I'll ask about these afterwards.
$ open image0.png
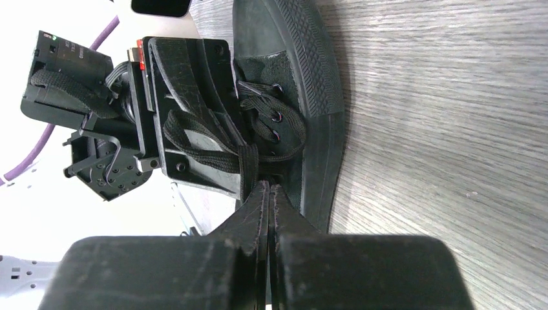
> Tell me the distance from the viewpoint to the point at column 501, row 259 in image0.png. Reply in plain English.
The camera is 11.6 cm from the point at column 501, row 259 in image0.png.
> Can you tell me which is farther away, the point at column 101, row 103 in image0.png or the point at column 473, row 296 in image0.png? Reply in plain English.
The point at column 101, row 103 in image0.png lies farther out.
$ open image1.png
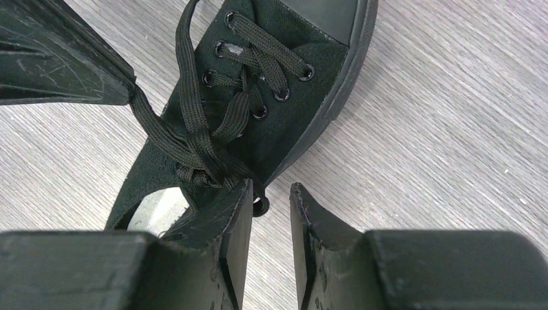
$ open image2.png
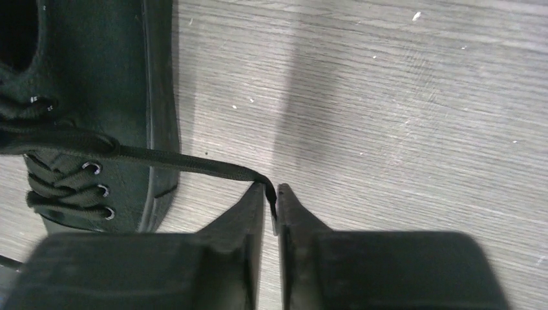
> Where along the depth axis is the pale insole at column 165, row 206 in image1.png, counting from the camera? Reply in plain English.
About 16.4 cm.
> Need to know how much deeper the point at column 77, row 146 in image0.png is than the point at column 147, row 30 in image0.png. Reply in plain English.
9.3 cm, approximately.
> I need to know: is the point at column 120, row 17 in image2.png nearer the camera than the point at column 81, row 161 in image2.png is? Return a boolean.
True
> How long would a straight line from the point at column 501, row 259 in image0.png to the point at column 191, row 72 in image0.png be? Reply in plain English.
Roughly 19.4 cm.
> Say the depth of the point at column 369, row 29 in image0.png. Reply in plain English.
That's 15.0 cm.
